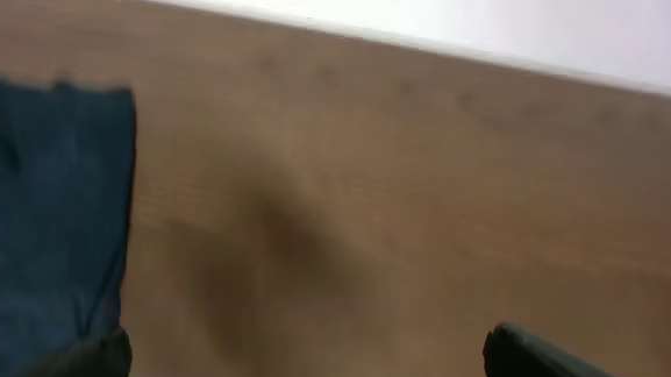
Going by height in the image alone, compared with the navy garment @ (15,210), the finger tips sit lower.
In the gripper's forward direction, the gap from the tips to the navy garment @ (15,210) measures 23 cm.
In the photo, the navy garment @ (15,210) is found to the left of the gripper.
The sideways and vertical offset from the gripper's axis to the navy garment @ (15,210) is 27 cm to the left and 8 cm down.
